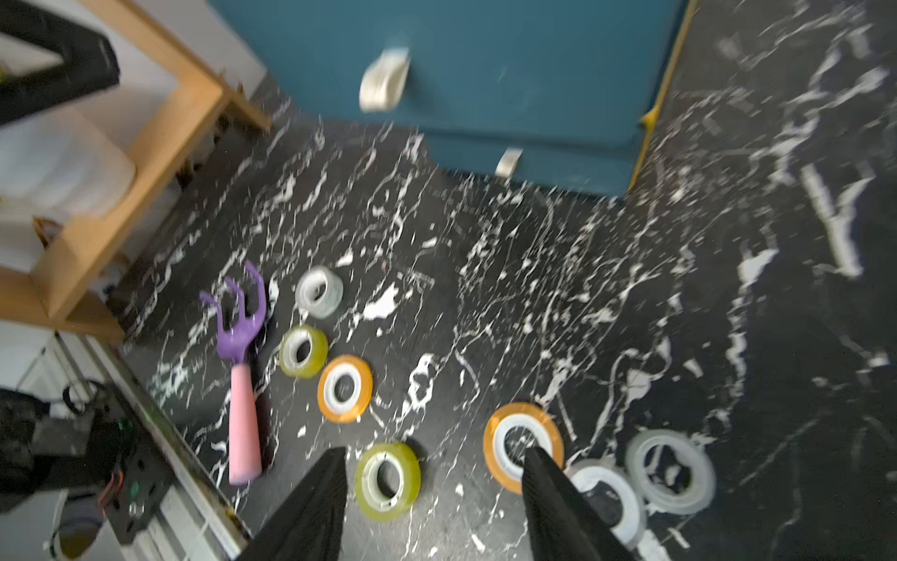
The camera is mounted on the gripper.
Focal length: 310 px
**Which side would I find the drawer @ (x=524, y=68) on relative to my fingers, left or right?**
Right.

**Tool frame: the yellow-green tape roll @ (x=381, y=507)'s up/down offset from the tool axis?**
15.4 cm down.

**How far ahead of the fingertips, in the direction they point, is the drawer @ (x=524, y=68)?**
Approximately 6.3 cm.

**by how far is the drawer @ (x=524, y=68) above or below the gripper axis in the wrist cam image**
10.1 cm up.

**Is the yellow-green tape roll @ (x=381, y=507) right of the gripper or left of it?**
Left.

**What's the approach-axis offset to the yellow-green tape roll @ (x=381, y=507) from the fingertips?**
Approximately 7.6 cm.

